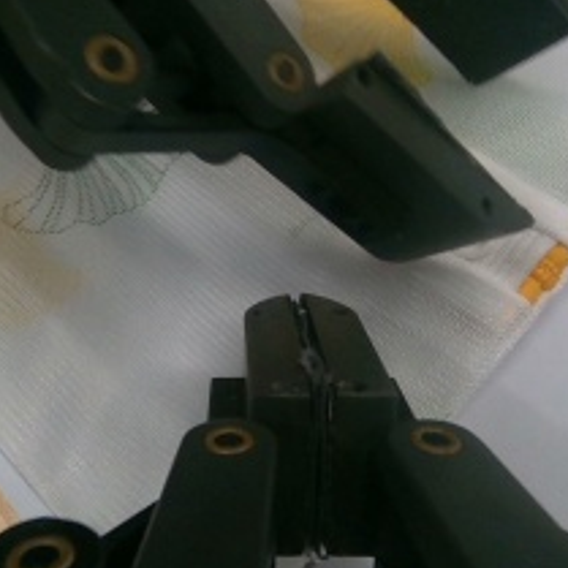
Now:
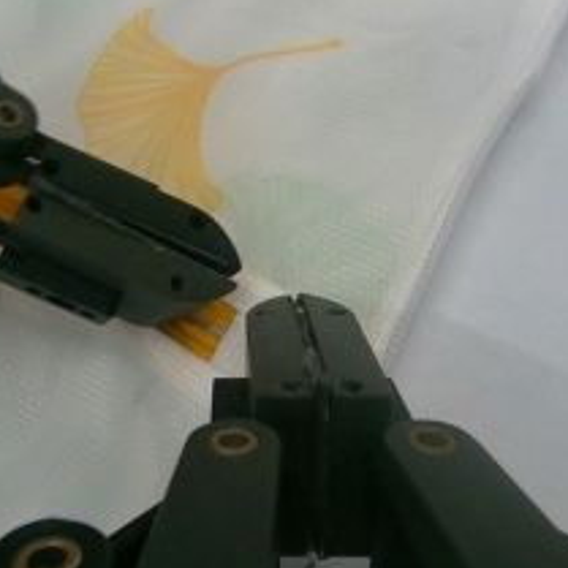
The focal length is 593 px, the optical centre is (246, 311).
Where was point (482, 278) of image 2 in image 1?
out of view
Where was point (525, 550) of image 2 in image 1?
on the gripper
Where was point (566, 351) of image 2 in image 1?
out of view
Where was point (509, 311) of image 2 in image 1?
out of view
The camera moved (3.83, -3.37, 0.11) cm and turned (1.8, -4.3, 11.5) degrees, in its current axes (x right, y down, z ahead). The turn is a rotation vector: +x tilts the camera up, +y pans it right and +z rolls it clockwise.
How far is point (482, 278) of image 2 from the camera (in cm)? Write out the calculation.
Match in image 1: out of view, so can't triangulate
Depth ≈ 10.8 cm
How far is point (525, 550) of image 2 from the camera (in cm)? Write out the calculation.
Match in image 1: it moves with the camera, so can't triangulate
Depth ≈ 4.9 cm
